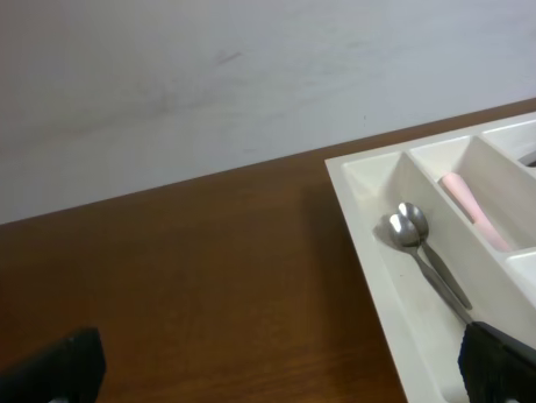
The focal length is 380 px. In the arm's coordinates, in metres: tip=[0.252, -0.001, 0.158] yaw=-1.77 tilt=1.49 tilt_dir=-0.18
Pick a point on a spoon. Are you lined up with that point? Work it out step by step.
Spoon: pixel (408, 210)
Where the gripper would land if it went straight down: below the picture
Error right in the picture ~ 0.096 m
Error up in the picture ~ 0.259 m
Picture right, in the arm's axes = (cos(yaw), sin(yaw)) = (cos(-1.77), sin(-1.77)) = (-0.198, -0.980)
Picture up, in the arm's axes = (-sin(yaw), cos(yaw)) = (0.980, -0.198)
Move = error right * picture right + error up * picture up = 0.096 * (-0.198, -0.980) + 0.259 * (0.980, -0.198) = (0.235, -0.145) m
Target = tip + move = (0.252, -0.001) + (0.235, -0.145) = (0.487, -0.146) m
Length of the move = sqrt(0.235**2 + (-0.145)**2) = 0.276 m
Lined up (within 0.02 m)? 0.276 >= 0.02, so no
